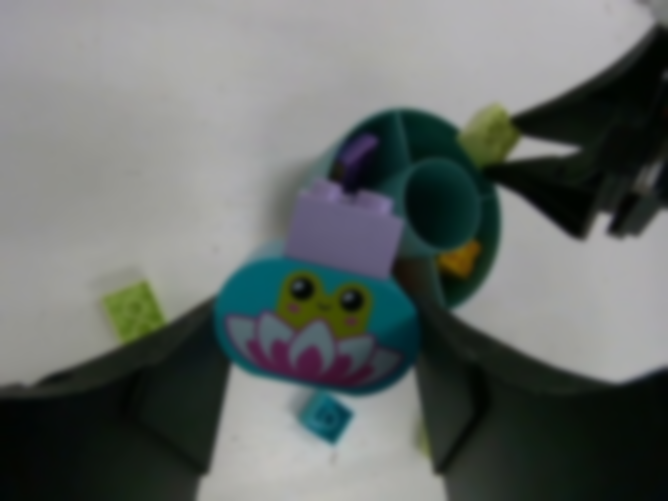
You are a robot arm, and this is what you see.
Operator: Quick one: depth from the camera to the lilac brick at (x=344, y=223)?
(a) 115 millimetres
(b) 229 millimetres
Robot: a
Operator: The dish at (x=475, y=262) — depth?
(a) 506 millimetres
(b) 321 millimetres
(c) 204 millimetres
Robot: b
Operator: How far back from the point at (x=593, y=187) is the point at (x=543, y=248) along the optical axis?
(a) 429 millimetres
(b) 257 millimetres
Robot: b
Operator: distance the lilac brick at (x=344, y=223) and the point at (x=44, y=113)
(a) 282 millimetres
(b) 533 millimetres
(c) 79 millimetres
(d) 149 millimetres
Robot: a
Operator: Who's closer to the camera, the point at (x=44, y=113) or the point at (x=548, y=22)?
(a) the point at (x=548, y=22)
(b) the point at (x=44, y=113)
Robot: b
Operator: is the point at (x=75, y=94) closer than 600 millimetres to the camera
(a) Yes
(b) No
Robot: a
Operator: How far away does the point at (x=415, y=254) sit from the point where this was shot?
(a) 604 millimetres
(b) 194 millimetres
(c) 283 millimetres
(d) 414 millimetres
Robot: c
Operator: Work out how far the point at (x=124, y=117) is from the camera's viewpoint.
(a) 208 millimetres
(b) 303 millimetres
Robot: b
